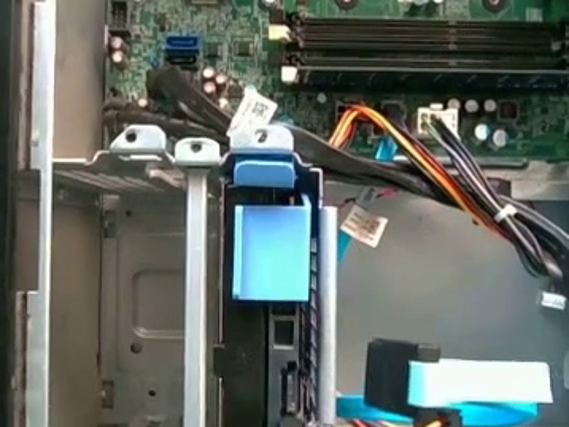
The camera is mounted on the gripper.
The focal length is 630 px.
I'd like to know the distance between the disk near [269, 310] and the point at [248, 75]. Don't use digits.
seventeen centimetres
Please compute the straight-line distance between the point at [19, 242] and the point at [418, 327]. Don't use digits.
twenty-three centimetres
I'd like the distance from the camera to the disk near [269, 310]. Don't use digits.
eighteen centimetres
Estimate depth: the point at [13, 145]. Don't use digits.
fifteen centimetres
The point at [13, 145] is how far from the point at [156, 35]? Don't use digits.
seventeen centimetres
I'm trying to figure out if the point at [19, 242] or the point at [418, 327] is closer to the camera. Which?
the point at [19, 242]
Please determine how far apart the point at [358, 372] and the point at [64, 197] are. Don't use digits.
eighteen centimetres
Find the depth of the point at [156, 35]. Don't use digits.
thirty-one centimetres
